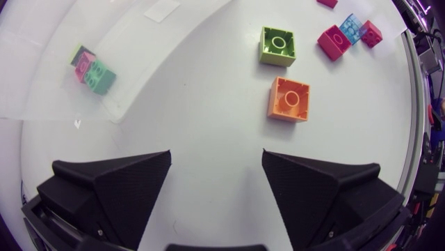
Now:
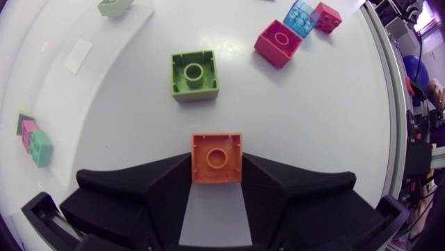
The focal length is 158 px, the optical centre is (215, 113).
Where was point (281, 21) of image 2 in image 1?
[338, 27]
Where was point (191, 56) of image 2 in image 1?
[277, 31]
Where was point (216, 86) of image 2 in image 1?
[294, 56]
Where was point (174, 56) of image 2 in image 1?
[265, 28]
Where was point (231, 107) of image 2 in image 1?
[297, 78]
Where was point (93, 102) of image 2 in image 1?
[178, 47]
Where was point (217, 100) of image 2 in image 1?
[288, 68]
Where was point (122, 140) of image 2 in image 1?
[203, 81]
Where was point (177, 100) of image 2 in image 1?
[261, 59]
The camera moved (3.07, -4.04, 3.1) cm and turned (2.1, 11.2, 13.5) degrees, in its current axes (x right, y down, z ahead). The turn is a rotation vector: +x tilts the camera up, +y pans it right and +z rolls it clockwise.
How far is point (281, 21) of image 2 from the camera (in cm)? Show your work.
Same point in image 1: (338, 27)
Lens distortion: too large to triangulate
Depth ≈ 14.6 cm
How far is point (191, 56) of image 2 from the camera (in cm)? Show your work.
Same point in image 1: (277, 31)
Lens distortion: too large to triangulate
Depth ≈ 10.8 cm
